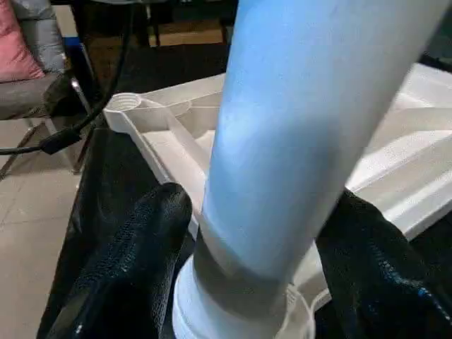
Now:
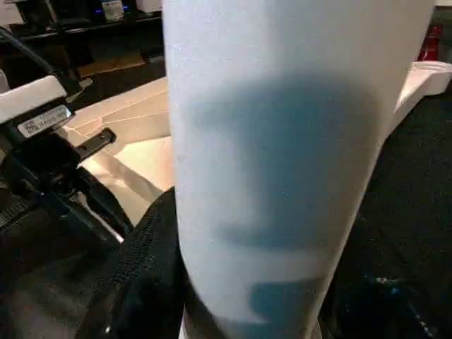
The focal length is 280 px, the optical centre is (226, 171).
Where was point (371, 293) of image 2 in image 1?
on the gripper
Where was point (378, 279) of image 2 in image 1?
on the gripper
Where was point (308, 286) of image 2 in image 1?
on the gripper
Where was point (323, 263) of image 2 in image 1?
on the gripper
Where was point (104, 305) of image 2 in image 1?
on the gripper
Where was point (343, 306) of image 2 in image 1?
on the gripper
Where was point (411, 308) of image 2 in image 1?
on the gripper
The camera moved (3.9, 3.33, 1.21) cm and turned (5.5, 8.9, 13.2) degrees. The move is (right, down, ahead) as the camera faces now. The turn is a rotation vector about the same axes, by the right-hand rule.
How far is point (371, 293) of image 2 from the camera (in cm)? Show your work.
In image 1: it moves with the camera, so can't triangulate
Estimated depth ≈ 6.1 cm
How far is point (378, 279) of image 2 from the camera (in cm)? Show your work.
In image 1: it moves with the camera, so can't triangulate
Estimated depth ≈ 6.1 cm
